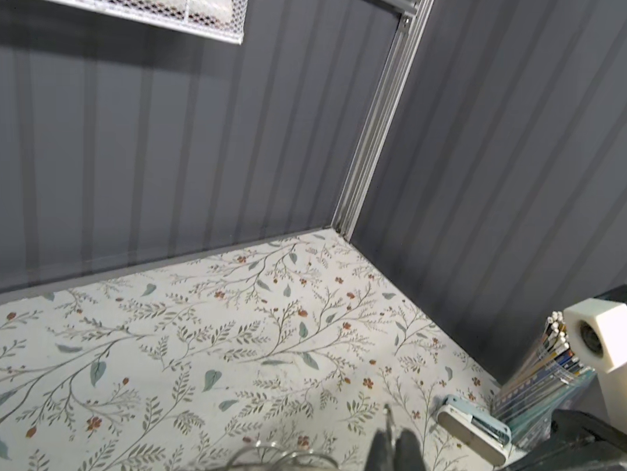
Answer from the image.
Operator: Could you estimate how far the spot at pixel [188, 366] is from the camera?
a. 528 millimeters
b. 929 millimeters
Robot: a
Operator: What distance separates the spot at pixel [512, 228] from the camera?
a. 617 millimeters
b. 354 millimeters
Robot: a
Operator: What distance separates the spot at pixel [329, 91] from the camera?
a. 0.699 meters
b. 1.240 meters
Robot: a
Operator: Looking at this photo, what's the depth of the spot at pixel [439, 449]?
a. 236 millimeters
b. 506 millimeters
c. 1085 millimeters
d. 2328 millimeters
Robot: b
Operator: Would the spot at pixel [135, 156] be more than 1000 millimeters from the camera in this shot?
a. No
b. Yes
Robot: a
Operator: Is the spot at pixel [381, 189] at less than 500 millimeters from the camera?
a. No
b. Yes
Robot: a
